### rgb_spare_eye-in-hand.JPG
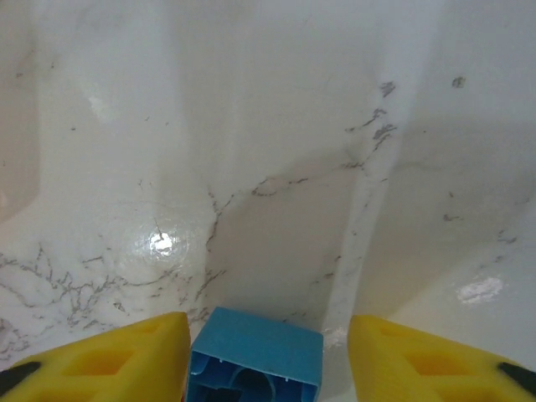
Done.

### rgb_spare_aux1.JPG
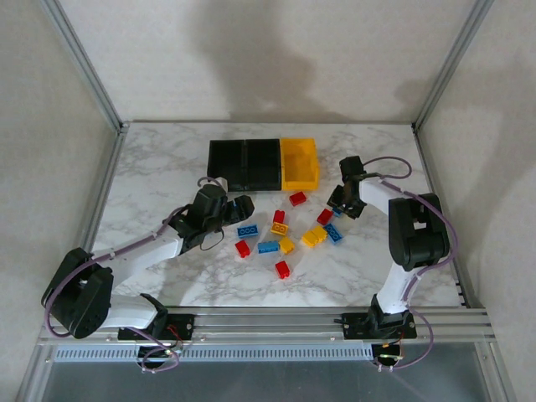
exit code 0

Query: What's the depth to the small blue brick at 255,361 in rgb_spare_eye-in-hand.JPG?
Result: 77 millimetres
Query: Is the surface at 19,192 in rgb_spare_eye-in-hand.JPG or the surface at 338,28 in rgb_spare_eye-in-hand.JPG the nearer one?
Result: the surface at 338,28 in rgb_spare_eye-in-hand.JPG
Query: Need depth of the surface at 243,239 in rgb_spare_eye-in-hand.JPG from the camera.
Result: 96 millimetres
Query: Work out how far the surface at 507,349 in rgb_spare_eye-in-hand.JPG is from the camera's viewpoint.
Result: 88 millimetres
